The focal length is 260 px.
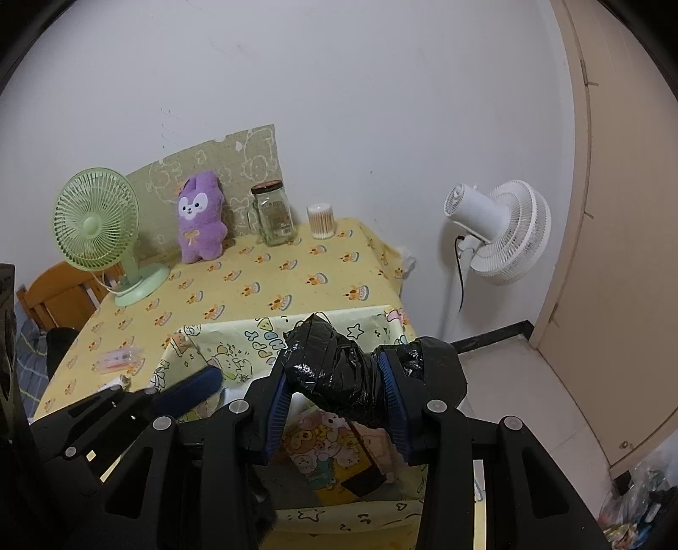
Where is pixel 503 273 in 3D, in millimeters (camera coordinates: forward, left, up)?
(523, -390, 42)

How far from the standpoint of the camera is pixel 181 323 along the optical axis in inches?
15.06

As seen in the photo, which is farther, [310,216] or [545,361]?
[545,361]

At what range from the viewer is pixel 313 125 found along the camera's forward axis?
0.543 m

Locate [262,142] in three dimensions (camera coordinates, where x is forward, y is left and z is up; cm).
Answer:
(55.0, 18.4, 36.8)

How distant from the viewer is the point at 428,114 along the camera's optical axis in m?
0.545

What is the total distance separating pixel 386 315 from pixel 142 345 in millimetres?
402

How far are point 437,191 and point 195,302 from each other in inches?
26.41

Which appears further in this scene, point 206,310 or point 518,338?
point 518,338

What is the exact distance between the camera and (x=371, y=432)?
0.165 metres

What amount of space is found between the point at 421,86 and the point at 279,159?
1.402 ft

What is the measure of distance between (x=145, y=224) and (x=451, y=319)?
1011mm

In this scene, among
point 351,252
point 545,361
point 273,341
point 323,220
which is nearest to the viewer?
point 273,341

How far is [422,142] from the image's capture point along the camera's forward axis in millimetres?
590

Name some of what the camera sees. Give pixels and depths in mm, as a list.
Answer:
- cartoon-bear printed pack (326, 448): 154 mm

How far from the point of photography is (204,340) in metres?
0.212

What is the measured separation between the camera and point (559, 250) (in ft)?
2.636

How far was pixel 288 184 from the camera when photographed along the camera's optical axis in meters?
0.621
